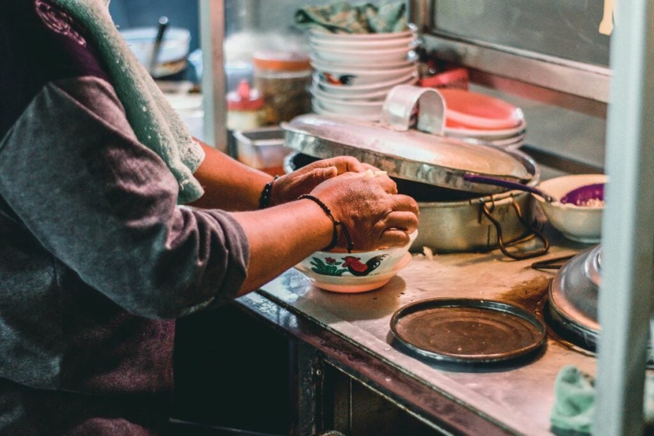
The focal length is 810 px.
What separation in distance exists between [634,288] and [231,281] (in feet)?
1.92

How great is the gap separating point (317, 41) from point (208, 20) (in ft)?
1.11

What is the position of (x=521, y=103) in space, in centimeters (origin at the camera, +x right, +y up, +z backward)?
(64, 38, -268)

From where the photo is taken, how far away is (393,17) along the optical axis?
8.03 feet

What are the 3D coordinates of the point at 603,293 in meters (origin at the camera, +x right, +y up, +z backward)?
(0.34, -0.09, -1.00)

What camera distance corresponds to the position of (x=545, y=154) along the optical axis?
102 inches

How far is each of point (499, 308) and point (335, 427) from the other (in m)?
0.40

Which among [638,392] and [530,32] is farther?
[530,32]

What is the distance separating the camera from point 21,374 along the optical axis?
4.40 ft

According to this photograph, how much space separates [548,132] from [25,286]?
1825 mm

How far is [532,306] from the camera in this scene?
1581 millimetres

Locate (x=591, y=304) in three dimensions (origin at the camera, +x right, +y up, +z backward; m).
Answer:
(0.46, -0.15, -1.41)

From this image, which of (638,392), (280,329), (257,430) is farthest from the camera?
(257,430)

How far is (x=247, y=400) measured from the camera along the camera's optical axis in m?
2.25

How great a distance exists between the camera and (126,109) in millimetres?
1246

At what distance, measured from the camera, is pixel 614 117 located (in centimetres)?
95

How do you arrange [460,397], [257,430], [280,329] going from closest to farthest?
[460,397], [280,329], [257,430]

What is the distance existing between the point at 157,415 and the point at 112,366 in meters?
0.15

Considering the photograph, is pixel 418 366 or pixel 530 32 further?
pixel 530 32

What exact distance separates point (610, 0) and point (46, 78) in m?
1.38

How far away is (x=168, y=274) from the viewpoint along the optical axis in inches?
46.3

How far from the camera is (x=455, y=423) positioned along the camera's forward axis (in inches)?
47.3

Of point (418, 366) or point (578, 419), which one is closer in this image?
point (578, 419)
